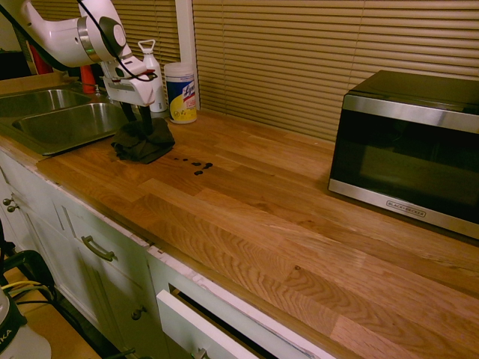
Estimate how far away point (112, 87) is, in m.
0.85
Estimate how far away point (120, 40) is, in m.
0.68
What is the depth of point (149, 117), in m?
0.84
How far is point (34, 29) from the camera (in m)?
0.58
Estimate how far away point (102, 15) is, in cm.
64.8
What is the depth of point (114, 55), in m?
0.68
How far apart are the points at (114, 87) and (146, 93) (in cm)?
14.1
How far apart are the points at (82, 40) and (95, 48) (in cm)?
2.7
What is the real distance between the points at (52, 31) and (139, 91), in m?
0.21
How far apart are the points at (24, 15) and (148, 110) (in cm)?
33.4
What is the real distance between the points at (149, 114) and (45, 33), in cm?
29.0
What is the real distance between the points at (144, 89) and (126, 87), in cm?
6.7
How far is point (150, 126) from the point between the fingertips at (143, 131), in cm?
5.7
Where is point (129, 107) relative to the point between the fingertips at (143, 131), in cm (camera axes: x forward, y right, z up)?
-1.1, -3.7, 7.0
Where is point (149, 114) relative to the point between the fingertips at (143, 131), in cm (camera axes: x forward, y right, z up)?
-6.6, 3.8, 3.8
